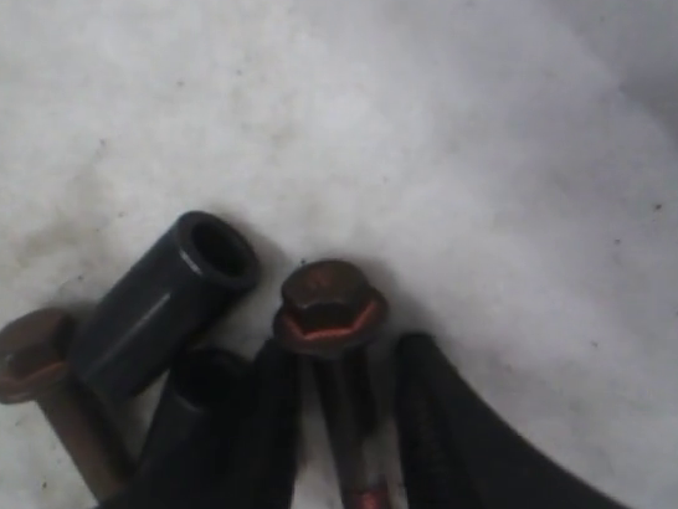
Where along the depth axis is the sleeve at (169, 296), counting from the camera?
About 0.103 meters.
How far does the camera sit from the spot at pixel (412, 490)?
About 0.107 meters.
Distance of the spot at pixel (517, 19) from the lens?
About 0.091 meters.
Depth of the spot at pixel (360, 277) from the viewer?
About 0.108 meters.
